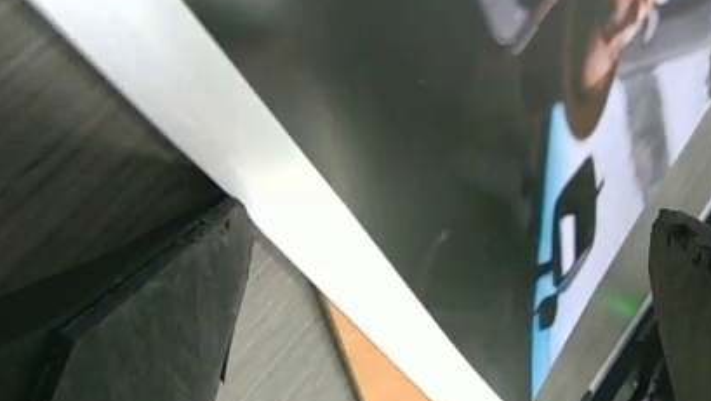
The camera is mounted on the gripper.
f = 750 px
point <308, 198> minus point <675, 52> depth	-11.5 cm.
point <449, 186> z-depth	20.4 cm.
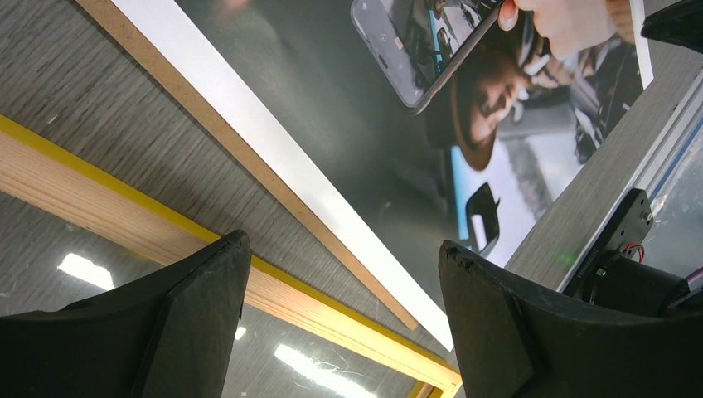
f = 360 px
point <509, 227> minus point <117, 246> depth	12.8 cm.
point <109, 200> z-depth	12.9 cm.
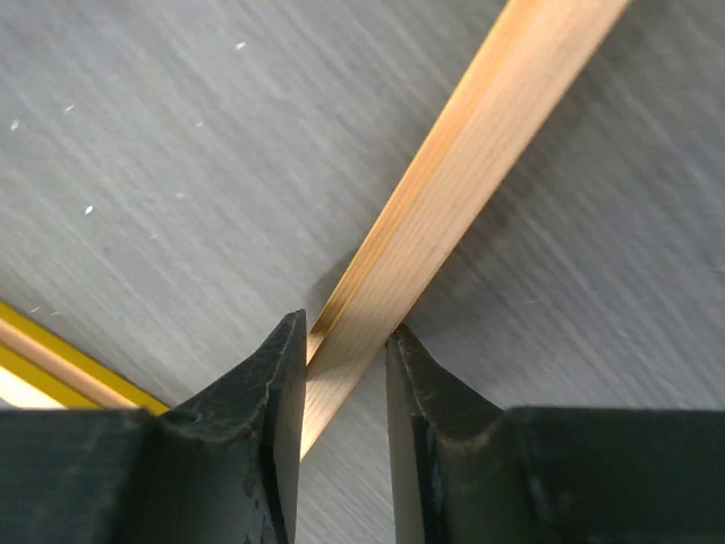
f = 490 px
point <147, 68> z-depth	14.0 cm.
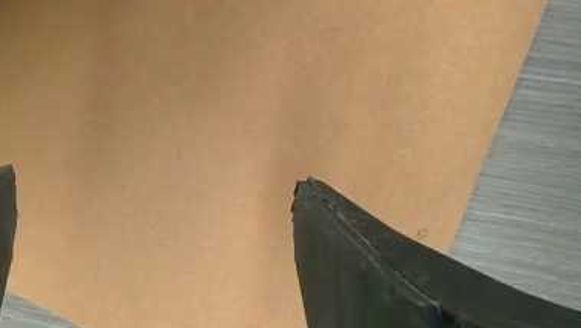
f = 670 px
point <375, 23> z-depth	34.3 cm.
